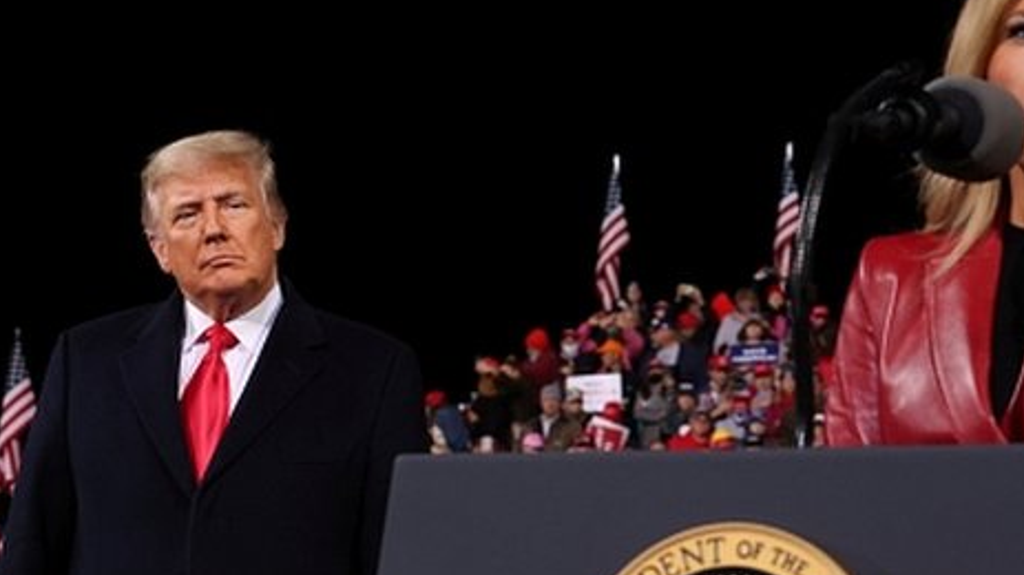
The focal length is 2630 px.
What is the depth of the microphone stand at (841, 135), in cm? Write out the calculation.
Opposite edges: (912, 68), (788, 429)
Real size ≈ 27.3 cm
Size in pixels = √((912 - 788)² + (429 - 68)²) = 382 px
Depth = focal length · real size / size in pixels = 2630 · 27.3 / 382 = 188.0 cm
